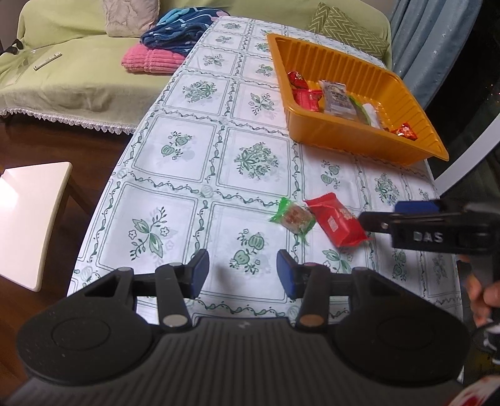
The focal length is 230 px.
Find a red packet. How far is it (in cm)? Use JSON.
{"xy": [337, 221], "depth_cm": 19.6}
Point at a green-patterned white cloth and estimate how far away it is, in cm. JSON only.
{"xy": [203, 172], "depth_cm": 22.9}
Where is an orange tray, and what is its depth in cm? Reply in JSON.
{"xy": [370, 83], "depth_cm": 35.1}
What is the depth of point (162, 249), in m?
0.19
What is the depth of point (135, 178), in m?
0.21
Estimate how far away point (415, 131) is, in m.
0.30
